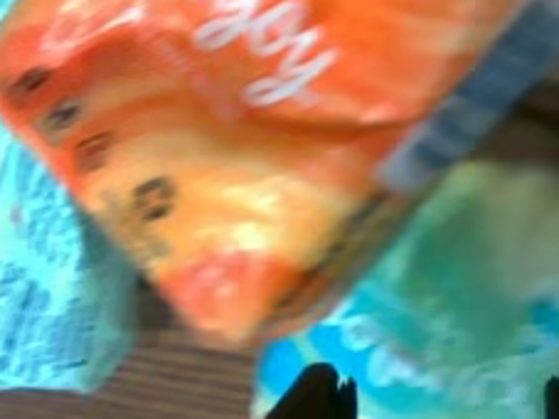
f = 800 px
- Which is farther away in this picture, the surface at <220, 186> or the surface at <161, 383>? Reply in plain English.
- The surface at <161, 383> is the farther one.
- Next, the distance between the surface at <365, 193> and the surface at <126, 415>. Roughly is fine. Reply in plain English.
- The distance is about 0.15 metres.
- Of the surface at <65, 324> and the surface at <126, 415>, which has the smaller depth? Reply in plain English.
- The closer one is the surface at <65, 324>.
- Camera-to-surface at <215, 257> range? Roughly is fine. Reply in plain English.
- That's 0.09 metres.
